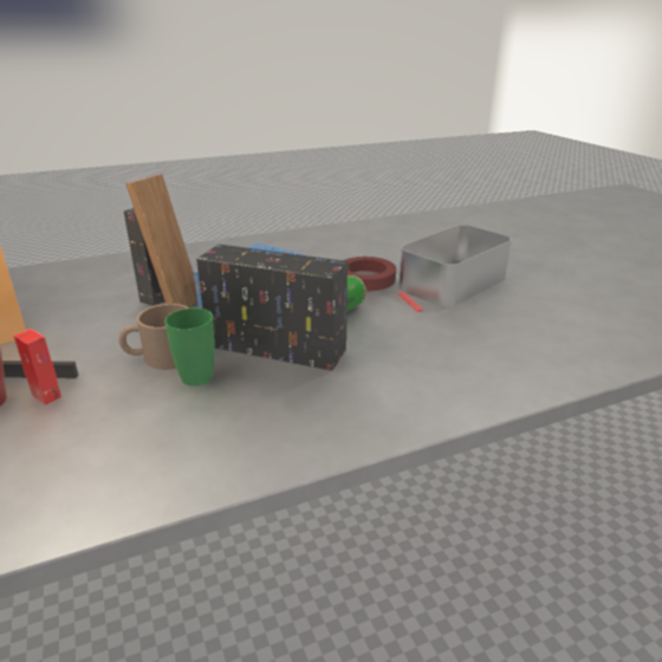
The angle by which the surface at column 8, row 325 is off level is 90°.
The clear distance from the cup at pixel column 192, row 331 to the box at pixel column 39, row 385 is 144 mm.
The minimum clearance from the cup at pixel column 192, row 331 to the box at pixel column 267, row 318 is 47 mm.
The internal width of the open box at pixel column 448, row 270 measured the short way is 118 mm.
